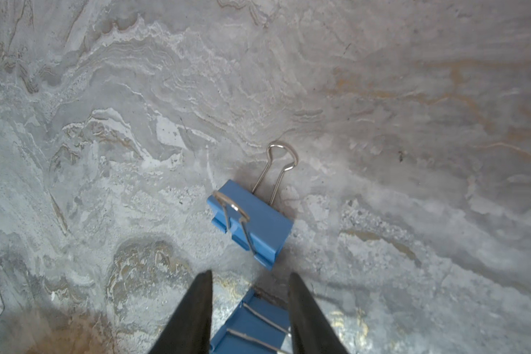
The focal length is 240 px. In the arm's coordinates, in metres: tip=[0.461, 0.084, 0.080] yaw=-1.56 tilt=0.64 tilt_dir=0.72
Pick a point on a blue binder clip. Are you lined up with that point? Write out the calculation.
Blue binder clip: pixel (260, 229)
Spot straight below the gripper: (297, 233)
Error right in the image: about -0.017 m
Error up in the image: about 0.006 m
Image right, in the arm's axes = (cos(yaw), sin(yaw)) = (cos(-1.56), sin(-1.56)) = (0.011, -1.000)
Image up, in the arm's axes = (-sin(yaw), cos(yaw)) = (1.000, 0.011)
Move = error right * image right + error up * image up = -0.017 * (0.011, -1.000) + 0.006 * (1.000, 0.011) = (0.006, 0.017) m
Target = tip + move = (0.461, 0.084) + (0.006, 0.017) = (0.467, 0.101) m
Distance to move = sqrt(0.006^2 + 0.017^2) = 0.018 m
Lined up (within 0.02 m)? 0.018 < 0.02, so yes
